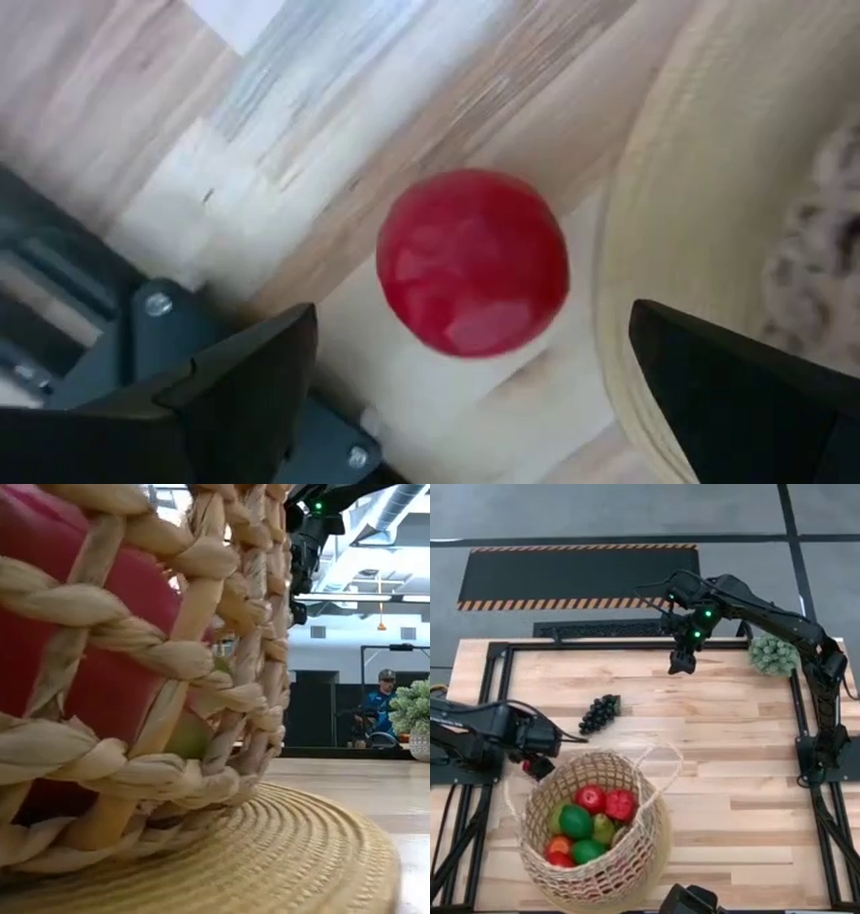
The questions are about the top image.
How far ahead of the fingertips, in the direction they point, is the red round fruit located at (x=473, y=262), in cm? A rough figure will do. Around 3cm to go.
